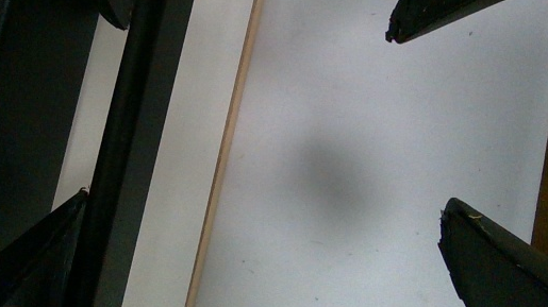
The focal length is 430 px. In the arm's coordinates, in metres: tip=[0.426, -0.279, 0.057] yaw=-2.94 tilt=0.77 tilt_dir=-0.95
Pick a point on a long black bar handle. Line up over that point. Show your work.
Long black bar handle: pixel (146, 88)
Going straight down, the gripper lands at: (331, 184)
Error right in the picture ≈ -0.016 m
Error up in the picture ≈ 0.021 m
Picture right, in the arm's axes = (cos(yaw), sin(yaw)) = (cos(-2.94), sin(-2.94)) = (-0.980, -0.200)
Picture up, in the arm's axes = (-sin(yaw), cos(yaw)) = (0.200, -0.980)
Move = error right × picture right + error up × picture up = -0.016 × (-0.980, -0.200) + 0.021 × (0.200, -0.980) = (0.020, -0.017) m
Target = tip + move = (0.426, -0.279) + (0.020, -0.017) = (0.446, -0.296) m
Length of the move = √(0.020² + (-0.017)²) = 0.026 m
Lined up before the move (within 0.02 m)? 0.026 ≥ 0.02, so no
